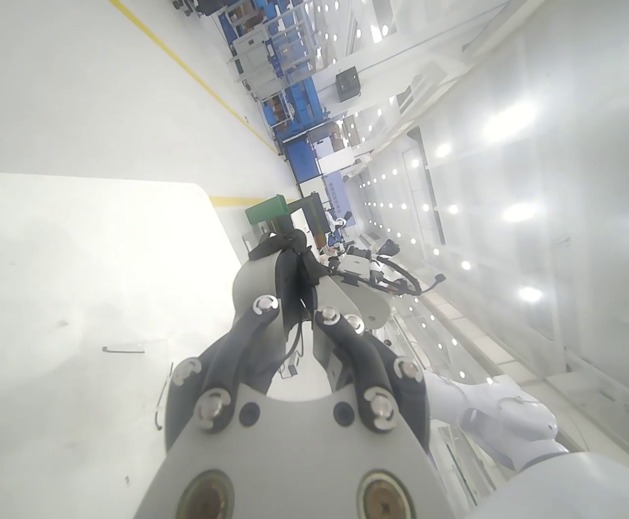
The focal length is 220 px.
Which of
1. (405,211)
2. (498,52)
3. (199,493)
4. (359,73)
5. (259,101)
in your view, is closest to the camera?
(199,493)

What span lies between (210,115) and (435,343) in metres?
7.386

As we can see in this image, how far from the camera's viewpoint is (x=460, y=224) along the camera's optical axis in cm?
528.8

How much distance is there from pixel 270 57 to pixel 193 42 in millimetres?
2203

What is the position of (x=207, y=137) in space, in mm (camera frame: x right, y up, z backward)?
(-1032, 1303, -2371)

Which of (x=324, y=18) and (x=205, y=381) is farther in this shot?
(x=324, y=18)

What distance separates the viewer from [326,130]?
5.832 m

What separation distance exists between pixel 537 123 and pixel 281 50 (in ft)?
15.267

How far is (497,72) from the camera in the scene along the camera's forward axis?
3686mm

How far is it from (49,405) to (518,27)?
19.234 ft

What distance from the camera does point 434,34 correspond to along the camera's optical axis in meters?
4.049

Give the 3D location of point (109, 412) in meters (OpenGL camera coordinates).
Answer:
(-0.243, -0.195, -0.276)

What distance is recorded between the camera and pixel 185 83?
2298mm

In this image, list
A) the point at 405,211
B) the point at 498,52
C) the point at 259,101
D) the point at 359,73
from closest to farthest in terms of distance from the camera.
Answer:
the point at 498,52 → the point at 359,73 → the point at 259,101 → the point at 405,211

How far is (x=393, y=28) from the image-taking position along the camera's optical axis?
4632mm

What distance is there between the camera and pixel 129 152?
1332 millimetres

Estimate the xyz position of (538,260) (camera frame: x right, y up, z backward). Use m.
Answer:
(4.118, -0.040, -3.821)

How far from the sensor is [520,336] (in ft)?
15.205

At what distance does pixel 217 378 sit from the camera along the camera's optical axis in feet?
0.222

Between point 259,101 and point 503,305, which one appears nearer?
point 503,305

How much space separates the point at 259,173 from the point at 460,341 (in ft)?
21.203

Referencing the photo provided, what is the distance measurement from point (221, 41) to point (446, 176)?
553.0 cm

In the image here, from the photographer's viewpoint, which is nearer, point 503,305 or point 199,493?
point 199,493
